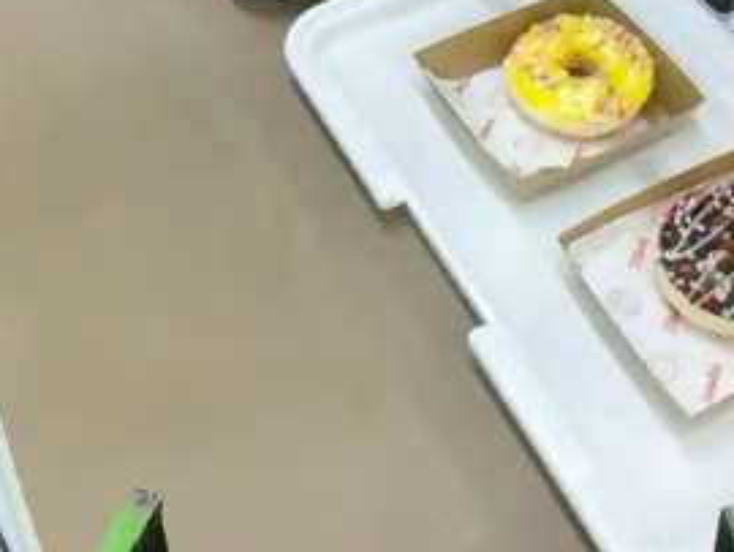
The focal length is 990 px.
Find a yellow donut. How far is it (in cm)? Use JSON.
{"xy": [577, 66], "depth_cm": 62.3}
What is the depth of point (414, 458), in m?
0.512
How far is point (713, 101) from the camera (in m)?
0.619
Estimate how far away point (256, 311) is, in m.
0.571
